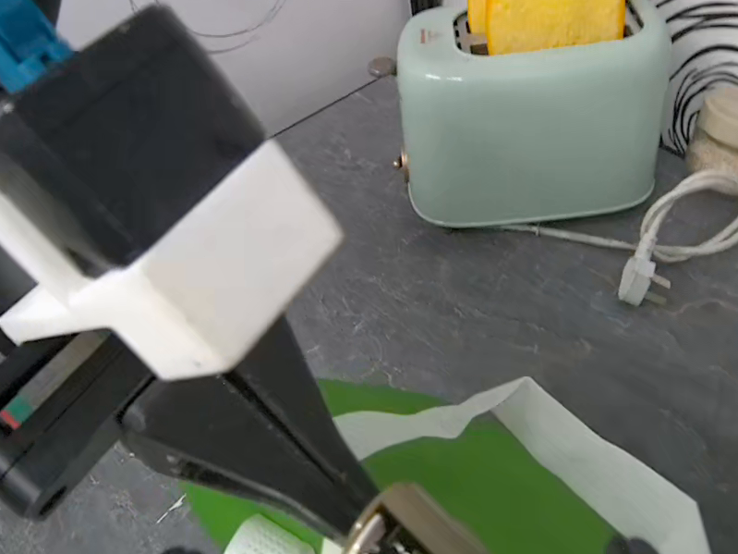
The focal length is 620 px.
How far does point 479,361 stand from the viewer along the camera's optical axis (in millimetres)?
495

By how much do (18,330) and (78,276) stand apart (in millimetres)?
48

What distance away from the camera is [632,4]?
49.1 cm

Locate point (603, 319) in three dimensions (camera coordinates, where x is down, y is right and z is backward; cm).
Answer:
(3.1, 19.2, -49.9)

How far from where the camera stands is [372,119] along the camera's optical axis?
0.736 meters

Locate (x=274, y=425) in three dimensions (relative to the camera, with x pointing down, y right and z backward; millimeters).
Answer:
(35, -23, -165)

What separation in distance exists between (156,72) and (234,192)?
19 millimetres

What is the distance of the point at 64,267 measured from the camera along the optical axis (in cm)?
10.7

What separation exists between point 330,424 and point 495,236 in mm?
434

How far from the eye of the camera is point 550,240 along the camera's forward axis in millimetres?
561

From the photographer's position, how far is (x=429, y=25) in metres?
0.521

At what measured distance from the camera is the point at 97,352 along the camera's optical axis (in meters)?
0.153

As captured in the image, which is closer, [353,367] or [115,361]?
[115,361]

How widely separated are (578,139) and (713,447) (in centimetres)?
23.6

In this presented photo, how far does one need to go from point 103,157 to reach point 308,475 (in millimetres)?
105

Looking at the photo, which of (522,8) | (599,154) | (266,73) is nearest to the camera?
(522,8)

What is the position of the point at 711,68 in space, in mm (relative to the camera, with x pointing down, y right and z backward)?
(-192, 340, -577)

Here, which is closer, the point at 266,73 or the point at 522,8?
the point at 522,8

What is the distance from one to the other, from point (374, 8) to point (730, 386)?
0.620 metres

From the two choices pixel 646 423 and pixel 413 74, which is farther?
pixel 413 74

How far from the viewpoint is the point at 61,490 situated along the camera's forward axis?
0.152 metres

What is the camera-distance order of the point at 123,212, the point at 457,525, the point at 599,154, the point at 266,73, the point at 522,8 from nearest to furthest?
the point at 123,212 → the point at 457,525 → the point at 522,8 → the point at 599,154 → the point at 266,73

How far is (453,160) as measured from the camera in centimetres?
52.1
